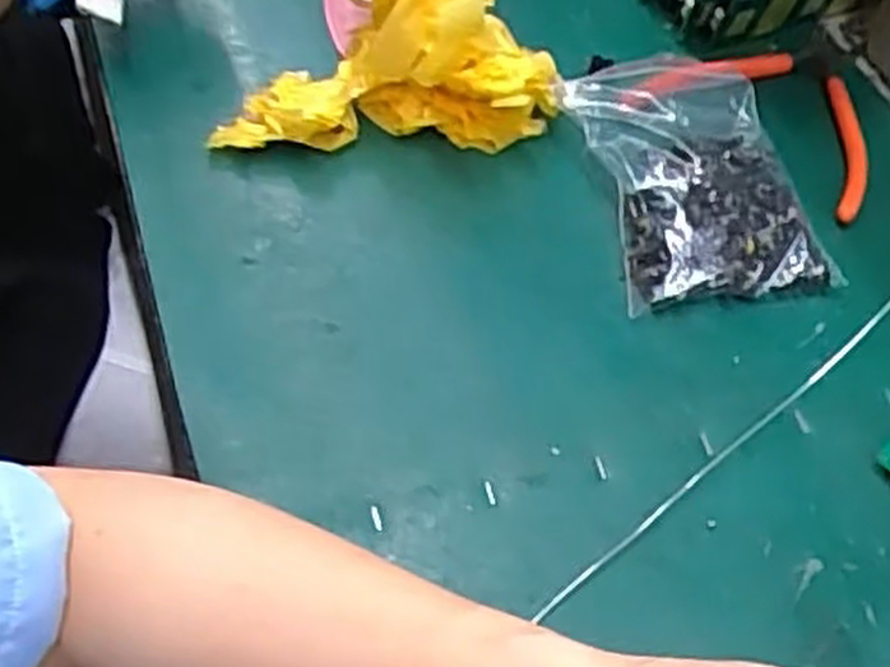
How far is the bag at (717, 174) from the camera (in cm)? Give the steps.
Endpoints: (658, 60), (735, 300)
Actual size ≈ 12.2 cm
Apparent size = √((735 - 658)² + (300 - 60)²) = 252 px
Focal length ≈ 1000 px
Distance = focal length × actual size / apparent size = 1000 × 12.2 / 252 = 48.4 cm
